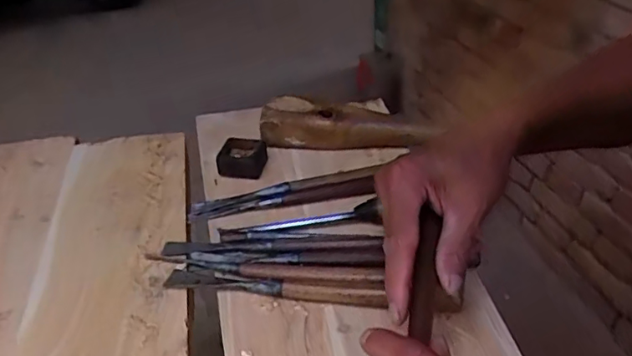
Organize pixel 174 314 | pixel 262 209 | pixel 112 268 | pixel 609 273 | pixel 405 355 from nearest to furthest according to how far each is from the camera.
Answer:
1. pixel 405 355
2. pixel 174 314
3. pixel 112 268
4. pixel 262 209
5. pixel 609 273

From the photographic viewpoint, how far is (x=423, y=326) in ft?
1.18

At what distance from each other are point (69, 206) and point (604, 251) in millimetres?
1123

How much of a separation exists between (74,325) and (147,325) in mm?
60

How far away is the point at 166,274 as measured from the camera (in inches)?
19.56

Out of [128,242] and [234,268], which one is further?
[128,242]

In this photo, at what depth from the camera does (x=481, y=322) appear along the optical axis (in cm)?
43.6

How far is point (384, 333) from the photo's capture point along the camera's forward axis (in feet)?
1.06

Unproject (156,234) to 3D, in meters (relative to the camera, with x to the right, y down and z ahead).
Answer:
(-0.156, 0.055, 0.538)

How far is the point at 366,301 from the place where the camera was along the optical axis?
0.45 m

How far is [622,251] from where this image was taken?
3.851 ft

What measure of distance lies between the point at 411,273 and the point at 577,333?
107.3 centimetres

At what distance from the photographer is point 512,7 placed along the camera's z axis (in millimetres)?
1494

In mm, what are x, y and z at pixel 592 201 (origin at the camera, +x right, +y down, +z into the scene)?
(605, 52, 1202)

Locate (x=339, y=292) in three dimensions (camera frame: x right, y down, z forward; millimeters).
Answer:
(20, 94, 451)

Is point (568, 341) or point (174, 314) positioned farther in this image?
point (568, 341)

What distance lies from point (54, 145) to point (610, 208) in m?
1.07

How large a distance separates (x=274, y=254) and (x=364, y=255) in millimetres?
81

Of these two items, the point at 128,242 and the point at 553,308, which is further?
the point at 553,308

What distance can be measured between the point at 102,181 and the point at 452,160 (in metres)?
0.41

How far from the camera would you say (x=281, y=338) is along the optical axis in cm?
43.2

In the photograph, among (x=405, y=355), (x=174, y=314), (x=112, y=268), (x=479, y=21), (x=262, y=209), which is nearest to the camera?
(x=405, y=355)

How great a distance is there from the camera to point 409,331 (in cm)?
35.4
